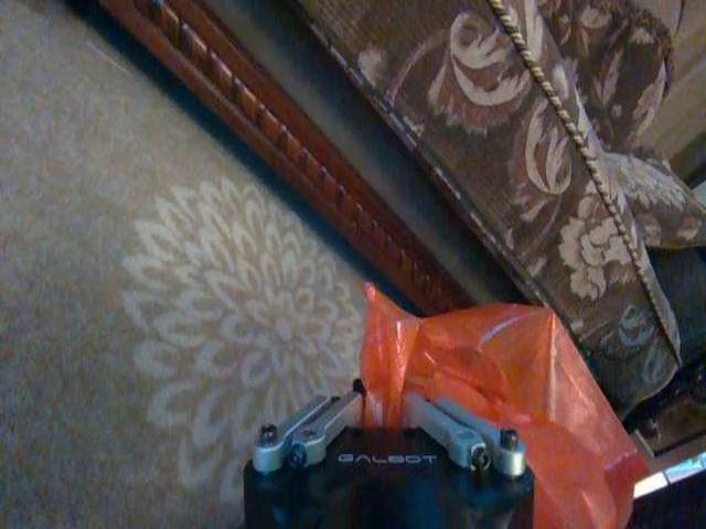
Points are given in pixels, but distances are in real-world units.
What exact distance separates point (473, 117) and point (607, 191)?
0.29 meters

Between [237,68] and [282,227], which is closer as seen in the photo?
[237,68]

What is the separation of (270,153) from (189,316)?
0.23 m

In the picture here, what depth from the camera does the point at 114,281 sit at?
386mm

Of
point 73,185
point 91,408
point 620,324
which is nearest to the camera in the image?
point 91,408

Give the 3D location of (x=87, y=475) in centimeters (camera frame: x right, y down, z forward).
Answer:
(-22.9, 13.1, 30.1)

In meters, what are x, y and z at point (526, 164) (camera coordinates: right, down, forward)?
(0.251, -0.116, 0.532)

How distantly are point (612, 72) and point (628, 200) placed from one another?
391mm

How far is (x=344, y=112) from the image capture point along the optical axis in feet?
1.82

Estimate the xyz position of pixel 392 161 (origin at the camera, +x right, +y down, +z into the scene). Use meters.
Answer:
(0.057, -0.135, 0.603)

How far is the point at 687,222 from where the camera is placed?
0.99m

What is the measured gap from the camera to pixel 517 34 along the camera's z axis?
1.504ft

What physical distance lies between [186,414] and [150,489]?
0.07m

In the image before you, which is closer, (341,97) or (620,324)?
(341,97)

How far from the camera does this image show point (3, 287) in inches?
12.37

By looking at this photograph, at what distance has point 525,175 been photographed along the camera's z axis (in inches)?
21.26

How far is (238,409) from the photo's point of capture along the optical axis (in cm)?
43.4

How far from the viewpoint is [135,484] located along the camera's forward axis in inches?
12.70

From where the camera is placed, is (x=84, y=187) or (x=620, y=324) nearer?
(x=84, y=187)

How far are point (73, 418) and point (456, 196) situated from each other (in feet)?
1.63

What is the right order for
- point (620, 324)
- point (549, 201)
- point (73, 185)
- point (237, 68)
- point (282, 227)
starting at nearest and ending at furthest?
point (73, 185)
point (237, 68)
point (549, 201)
point (282, 227)
point (620, 324)

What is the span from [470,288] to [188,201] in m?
0.56

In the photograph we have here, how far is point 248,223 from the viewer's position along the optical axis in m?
0.59
